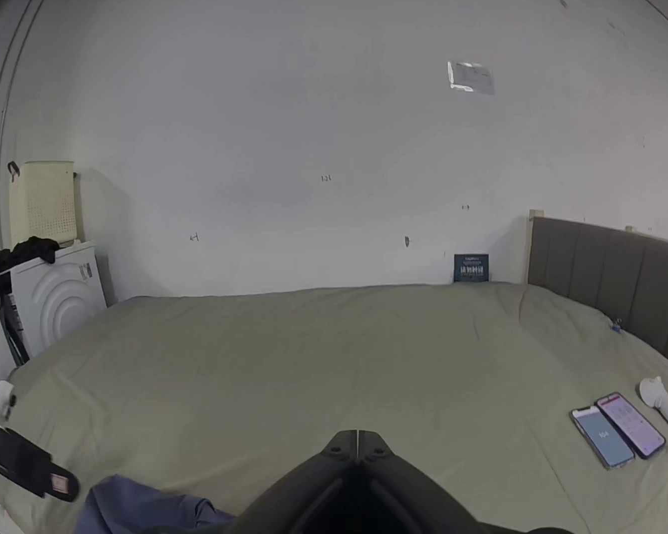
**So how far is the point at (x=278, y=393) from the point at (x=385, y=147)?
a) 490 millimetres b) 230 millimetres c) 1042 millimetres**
c

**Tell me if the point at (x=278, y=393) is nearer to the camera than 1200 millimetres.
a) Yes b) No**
a

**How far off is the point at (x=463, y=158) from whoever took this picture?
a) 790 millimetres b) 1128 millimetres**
b

